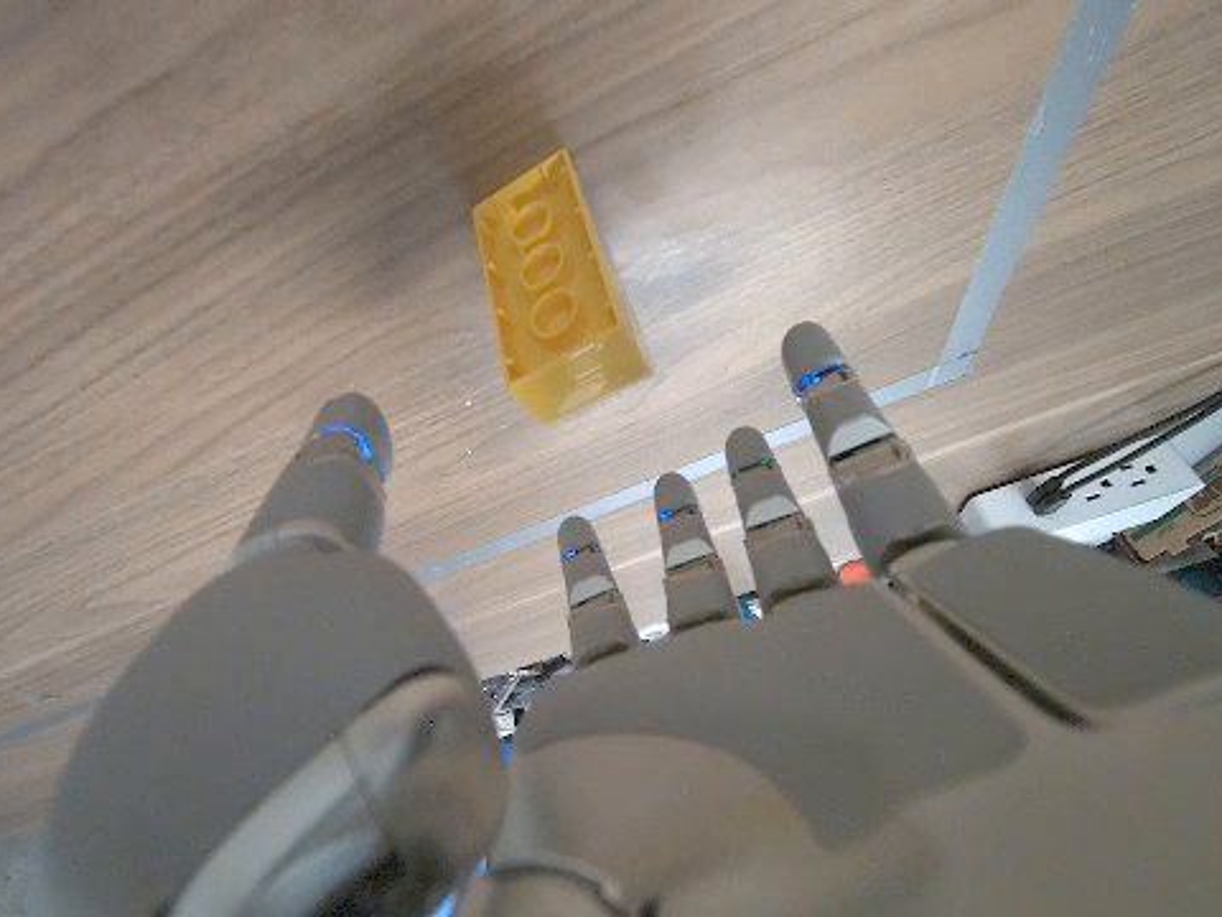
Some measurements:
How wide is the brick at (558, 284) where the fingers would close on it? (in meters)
About 0.033 meters.

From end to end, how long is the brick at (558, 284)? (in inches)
About 2.6 inches.

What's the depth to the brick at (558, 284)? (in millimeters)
About 144 millimeters.

